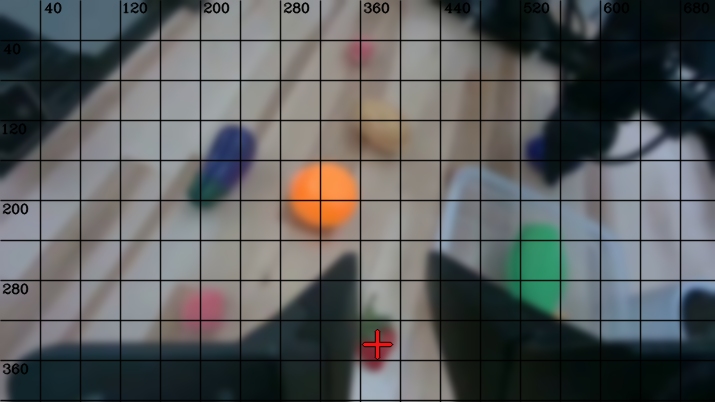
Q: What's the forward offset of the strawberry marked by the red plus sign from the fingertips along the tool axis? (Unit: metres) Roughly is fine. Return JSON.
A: {"answer_m": 0.10}
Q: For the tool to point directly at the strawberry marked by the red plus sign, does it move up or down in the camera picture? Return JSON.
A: {"answer": "down"}
